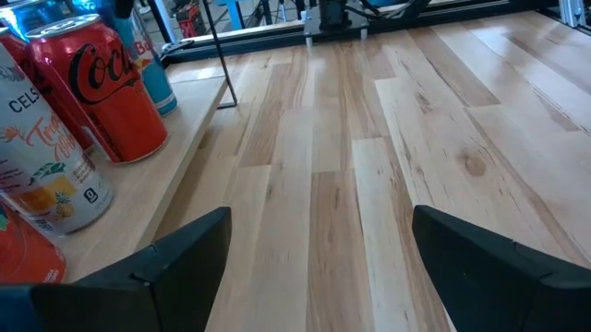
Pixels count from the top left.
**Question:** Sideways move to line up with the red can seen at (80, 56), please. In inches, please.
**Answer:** left 6.9

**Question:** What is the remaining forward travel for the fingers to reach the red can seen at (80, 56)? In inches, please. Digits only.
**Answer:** 5.6

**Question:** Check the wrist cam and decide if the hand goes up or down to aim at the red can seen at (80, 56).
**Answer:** up

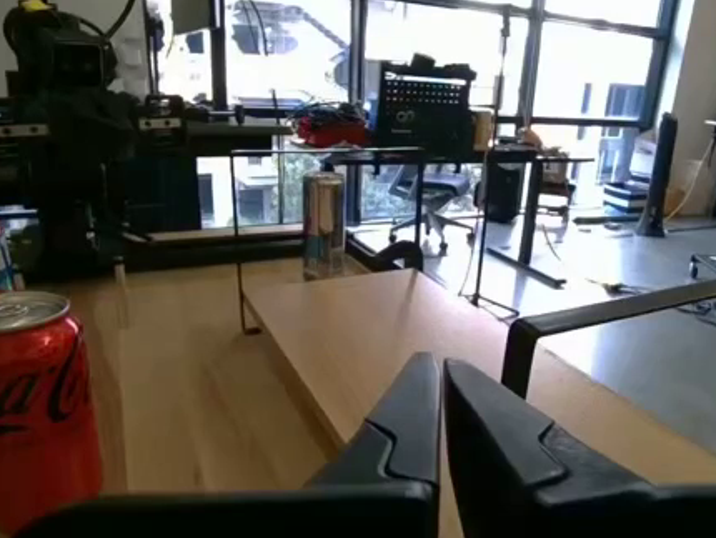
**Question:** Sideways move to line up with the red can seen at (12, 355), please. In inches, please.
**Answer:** left 8.0

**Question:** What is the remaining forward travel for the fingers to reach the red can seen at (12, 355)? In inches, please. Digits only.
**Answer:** 5.5

